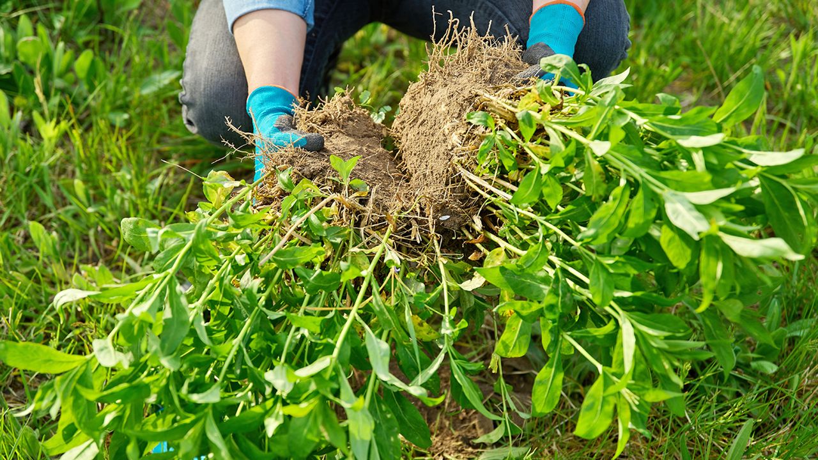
How much distance separates the camera from the blue gardening glove at (x=277, y=124) (millimeters)? Format: JSON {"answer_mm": 1343}
Roughly how far is the green stem at (x=360, y=296) from the green leaf at (x=760, y=247) in the actual scene (millimeters)? Format: JSON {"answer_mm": 442}
Estimate the actual length of the green leaf at (x=760, y=247). Measure in millimeters. Format: JSON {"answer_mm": 84}
